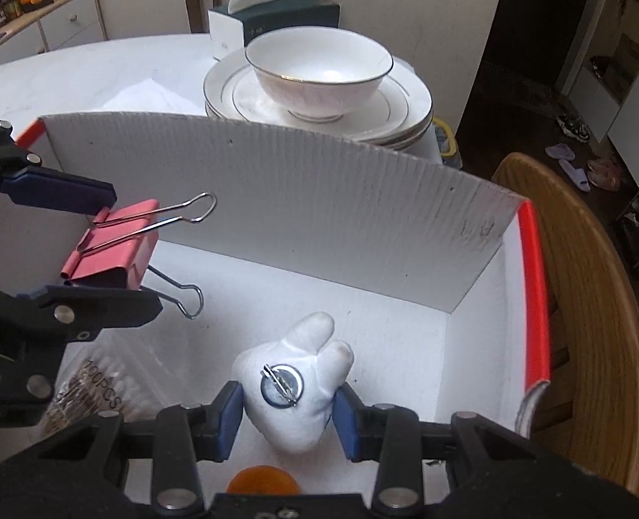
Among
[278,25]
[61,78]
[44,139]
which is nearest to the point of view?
[44,139]

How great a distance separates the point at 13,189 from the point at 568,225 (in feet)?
1.302

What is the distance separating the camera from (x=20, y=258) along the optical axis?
18.4cm

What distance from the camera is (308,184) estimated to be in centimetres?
18.5

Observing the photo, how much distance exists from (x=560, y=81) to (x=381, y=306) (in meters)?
3.014

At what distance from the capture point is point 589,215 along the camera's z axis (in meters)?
0.274

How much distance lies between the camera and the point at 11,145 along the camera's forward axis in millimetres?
117

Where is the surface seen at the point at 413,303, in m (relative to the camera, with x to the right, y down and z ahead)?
(0.061, 0.028, 0.239)

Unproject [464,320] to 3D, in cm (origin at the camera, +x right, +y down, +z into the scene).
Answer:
(8.4, 3.3, 20.3)

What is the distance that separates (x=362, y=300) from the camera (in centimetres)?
23.8

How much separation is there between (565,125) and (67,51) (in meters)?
2.519

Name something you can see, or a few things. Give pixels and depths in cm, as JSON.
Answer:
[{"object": "tissue box", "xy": [272, 13], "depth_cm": 36.8}, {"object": "white bowl", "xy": [320, 71], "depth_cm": 30.1}, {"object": "white plush toy", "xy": [292, 392], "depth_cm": 13.0}]

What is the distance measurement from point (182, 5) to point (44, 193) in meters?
1.218

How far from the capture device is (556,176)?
0.315 m

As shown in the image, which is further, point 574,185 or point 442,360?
point 574,185

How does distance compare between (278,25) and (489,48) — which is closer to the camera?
(278,25)

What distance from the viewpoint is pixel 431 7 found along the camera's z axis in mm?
911

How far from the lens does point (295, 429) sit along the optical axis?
0.129 m
